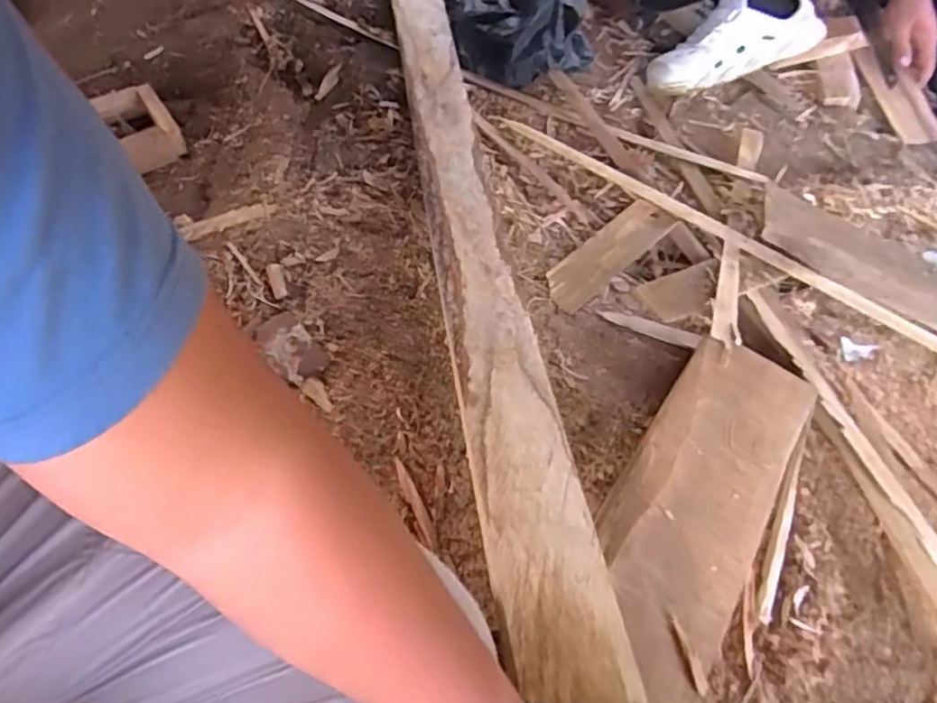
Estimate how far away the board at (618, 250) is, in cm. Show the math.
Edge pixels: (552, 301), (661, 211)
Real size ≈ 17.5 cm
Size in the image = √((661 - 552)² + (301 - 211)²) = 141 px
Focal length ≈ 650 px
Depth = focal length × real size / size in the image = 650 × 17.5 / 141 = 80.7 cm
